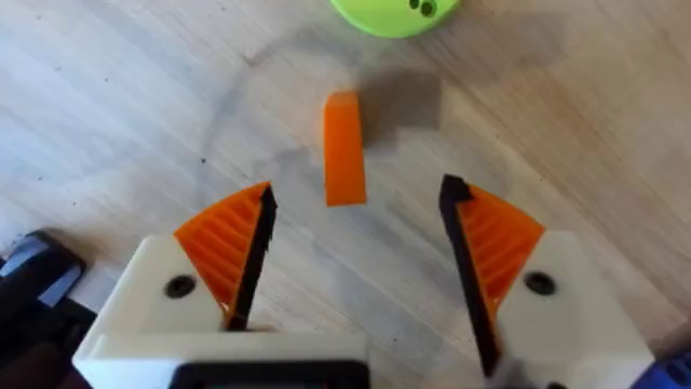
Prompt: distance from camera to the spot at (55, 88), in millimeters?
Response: approx. 259 millimeters

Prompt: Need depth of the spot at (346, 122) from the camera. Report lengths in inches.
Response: approx. 8.2 inches

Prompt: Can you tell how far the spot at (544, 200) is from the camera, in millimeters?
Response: approx. 293 millimeters

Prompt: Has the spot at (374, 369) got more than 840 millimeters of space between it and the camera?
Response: no

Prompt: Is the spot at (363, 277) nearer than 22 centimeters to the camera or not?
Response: no

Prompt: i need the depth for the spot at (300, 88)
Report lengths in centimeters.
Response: approx. 26.3 centimeters

